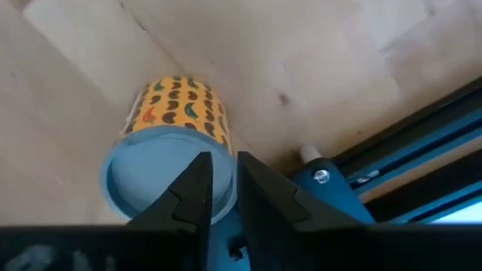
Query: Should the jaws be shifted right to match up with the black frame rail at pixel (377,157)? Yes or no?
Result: yes
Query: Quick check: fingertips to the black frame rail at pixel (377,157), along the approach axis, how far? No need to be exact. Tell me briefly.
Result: 6 cm.
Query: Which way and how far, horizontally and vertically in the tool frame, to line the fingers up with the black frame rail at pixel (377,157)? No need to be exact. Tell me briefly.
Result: Move 10 cm right and 3 cm down.
